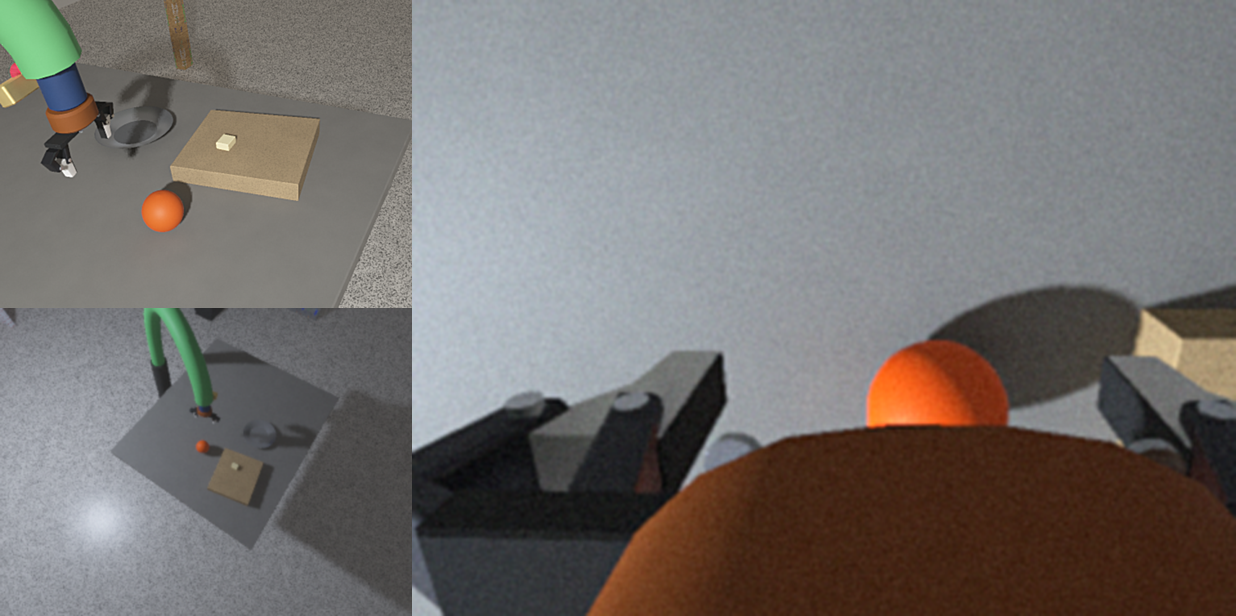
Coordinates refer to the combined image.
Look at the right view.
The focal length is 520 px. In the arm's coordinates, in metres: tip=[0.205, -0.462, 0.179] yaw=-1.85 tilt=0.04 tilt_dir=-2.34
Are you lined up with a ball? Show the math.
Ball: pixel (938, 388)
Spot straight below the gripper: (887, 222)
Error right in the image ≈ 0.017 m
Error up in the image ≈ -0.050 m
Image right, in the arm's axes = (cos(yaw), sin(yaw)) = (cos(-1.85), sin(-1.85)) = (-0.276, -0.961)
Image up, in the arm's axes = (-sin(yaw), cos(yaw)) = (0.961, -0.276)
Move = error right × image right + error up × image up = 0.017 × (-0.276, -0.961) + (-0.050) × (0.961, -0.276) = (-0.053, -0.003) m
New position = tip + move = (0.205, -0.462) + (-0.053, -0.003) = (0.152, -0.465) m
Length of the move = √((-0.053)² + (-0.003)²) = 0.053 m
Lined up (within 0.02 m)? 0.053 ≥ 0.02, so no
